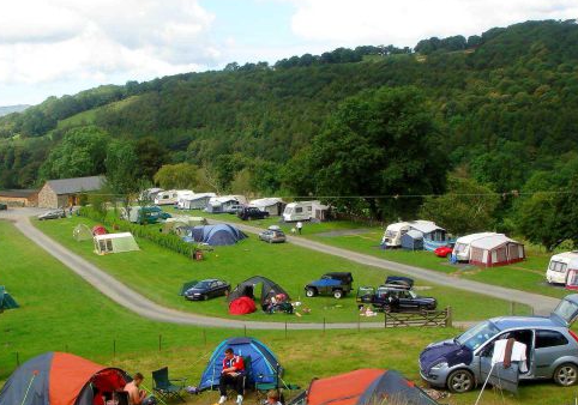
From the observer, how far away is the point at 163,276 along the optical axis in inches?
1540

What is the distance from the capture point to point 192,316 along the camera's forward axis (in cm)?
2962

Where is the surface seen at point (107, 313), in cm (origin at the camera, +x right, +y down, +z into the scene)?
(-883, 539, 3063)

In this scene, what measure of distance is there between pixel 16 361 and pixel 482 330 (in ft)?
53.7

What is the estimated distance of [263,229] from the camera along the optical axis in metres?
56.1

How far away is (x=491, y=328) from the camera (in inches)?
518

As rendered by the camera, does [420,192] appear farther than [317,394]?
Yes

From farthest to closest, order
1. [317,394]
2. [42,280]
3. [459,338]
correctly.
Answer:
[42,280], [459,338], [317,394]

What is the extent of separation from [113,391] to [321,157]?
45.2 m

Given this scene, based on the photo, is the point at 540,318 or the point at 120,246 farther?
the point at 120,246

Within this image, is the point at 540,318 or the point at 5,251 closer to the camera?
the point at 540,318

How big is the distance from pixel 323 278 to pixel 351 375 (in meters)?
21.0

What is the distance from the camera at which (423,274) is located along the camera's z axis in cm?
3654

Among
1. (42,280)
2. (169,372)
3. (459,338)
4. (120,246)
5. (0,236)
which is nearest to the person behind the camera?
(459,338)

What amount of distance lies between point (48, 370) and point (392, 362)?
792 cm

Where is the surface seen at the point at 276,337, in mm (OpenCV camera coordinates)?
(-450, 4831, 22551)

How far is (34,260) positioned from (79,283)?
366 inches

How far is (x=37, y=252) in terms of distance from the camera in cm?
4872

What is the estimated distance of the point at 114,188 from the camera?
6765 centimetres

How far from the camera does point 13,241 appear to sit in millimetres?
55134

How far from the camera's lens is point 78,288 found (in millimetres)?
36483

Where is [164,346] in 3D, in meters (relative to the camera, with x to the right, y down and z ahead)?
(-4.48, 5.21, 22.70)

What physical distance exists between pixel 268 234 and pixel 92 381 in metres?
35.7
